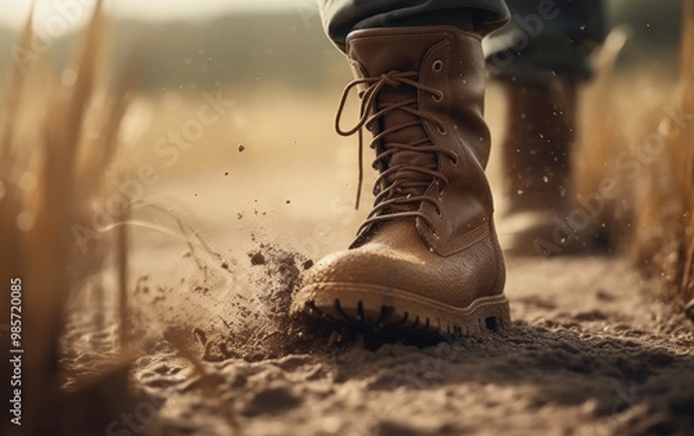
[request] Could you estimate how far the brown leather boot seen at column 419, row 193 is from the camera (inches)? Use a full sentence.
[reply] The brown leather boot seen at column 419, row 193 appears at a camera distance of 47.8 inches.
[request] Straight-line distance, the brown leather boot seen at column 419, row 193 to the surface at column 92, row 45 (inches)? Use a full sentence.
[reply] The brown leather boot seen at column 419, row 193 and the surface at column 92, row 45 sit about 15.1 inches from each other.
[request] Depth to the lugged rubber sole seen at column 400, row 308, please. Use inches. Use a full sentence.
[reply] The distance from the camera to the lugged rubber sole seen at column 400, row 308 comes out to 43.3 inches.
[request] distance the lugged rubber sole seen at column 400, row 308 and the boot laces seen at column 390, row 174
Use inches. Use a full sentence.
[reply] The straight-line distance between the lugged rubber sole seen at column 400, row 308 and the boot laces seen at column 390, row 174 is 7.3 inches.
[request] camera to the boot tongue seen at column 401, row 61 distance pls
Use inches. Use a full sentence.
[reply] The depth of the boot tongue seen at column 401, row 61 is 47.6 inches.
